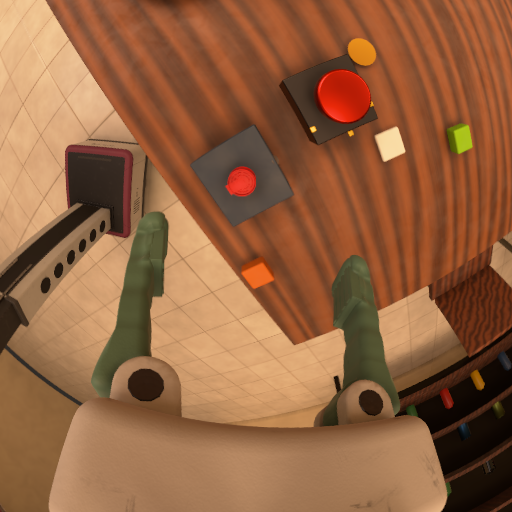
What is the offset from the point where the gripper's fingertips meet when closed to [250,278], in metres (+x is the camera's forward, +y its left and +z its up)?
(0.312, 0.011, -0.044)

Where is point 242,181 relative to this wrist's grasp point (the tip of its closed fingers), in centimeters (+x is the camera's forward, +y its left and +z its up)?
(15.3, 1.7, 9.2)

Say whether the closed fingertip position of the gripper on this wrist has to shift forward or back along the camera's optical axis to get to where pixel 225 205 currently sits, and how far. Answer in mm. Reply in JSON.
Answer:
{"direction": "forward", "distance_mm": 189}

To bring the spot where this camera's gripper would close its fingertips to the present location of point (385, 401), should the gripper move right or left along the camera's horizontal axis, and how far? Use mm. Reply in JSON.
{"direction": "right", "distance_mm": 40}

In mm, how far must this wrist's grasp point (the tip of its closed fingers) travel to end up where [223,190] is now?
202

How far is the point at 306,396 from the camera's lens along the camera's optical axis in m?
2.437

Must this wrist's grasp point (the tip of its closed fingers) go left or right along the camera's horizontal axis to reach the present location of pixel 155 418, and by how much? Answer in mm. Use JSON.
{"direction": "left", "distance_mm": 19}

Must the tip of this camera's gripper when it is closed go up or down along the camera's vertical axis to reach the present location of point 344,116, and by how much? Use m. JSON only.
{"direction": "up", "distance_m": 0.157}

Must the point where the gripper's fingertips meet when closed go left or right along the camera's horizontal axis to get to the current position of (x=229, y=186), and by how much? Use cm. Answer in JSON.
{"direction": "left", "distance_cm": 3.4}

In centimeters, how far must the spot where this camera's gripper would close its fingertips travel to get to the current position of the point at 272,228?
29.0

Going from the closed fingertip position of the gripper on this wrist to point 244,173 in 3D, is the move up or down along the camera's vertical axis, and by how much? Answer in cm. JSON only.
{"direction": "up", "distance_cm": 10.1}

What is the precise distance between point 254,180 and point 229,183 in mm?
32

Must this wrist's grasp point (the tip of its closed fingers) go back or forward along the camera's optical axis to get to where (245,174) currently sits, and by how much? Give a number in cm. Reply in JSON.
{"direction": "forward", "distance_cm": 15.0}

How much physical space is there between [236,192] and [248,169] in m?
0.033

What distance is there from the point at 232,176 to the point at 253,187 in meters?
0.030

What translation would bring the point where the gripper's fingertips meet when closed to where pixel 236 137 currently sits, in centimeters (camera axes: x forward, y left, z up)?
(13.8, 2.5, 14.8)

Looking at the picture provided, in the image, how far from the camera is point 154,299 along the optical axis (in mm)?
1556

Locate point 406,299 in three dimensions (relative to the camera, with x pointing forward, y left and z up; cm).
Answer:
(158.0, -116.9, -33.8)

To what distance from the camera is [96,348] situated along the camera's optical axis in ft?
6.523

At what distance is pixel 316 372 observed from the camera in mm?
2104
